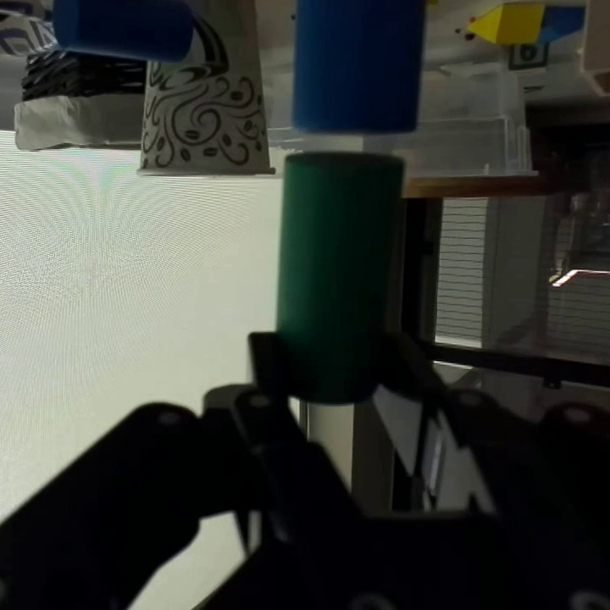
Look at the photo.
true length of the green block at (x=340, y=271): 0.060 m
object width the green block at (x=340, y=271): 0.026 m
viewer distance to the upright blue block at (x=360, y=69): 0.133 m
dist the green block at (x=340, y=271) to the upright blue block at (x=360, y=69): 0.044 m
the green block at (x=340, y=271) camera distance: 0.143 m
